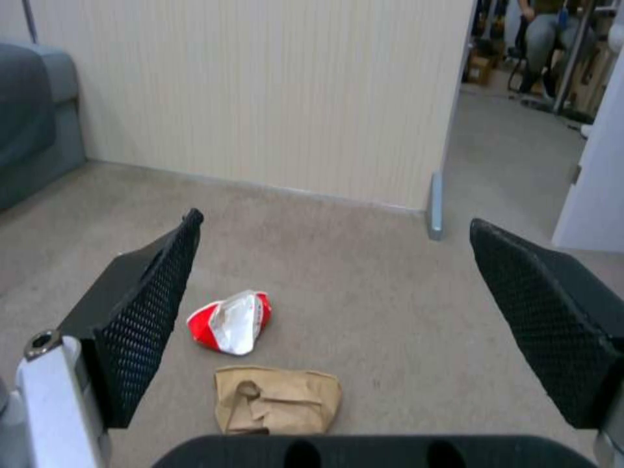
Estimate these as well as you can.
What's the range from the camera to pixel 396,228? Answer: 99.2 centimetres
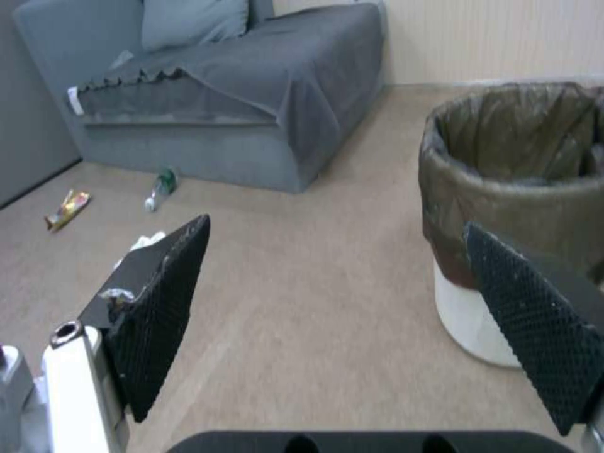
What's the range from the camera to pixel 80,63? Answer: 146.0 centimetres
